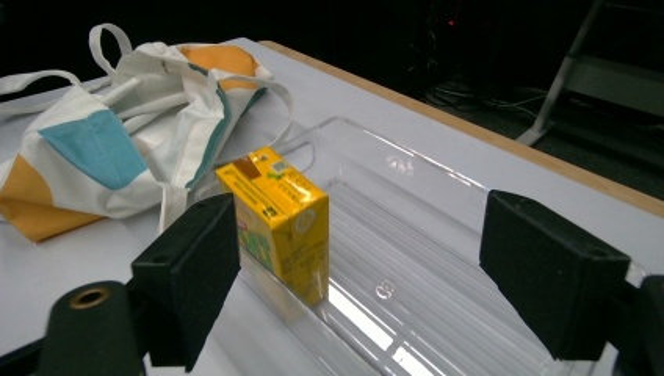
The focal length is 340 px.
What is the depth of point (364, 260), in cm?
30.1
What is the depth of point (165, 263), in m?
0.06
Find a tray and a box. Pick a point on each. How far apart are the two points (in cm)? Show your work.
Tray: at (407, 235), depth ≈ 32.3 cm
Box: at (279, 218), depth ≈ 18.3 cm
Gap in the image plane ≈ 10.4 cm
Depth gap = 32.3 − 18.3 = 14.0 cm
Total distance = √(gap in the image plane² + depth gap²) = √(10.4² + 14.0²) = 17.4 cm
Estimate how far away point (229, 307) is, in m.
0.27
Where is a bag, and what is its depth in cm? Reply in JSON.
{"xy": [118, 141], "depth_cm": 29.4}
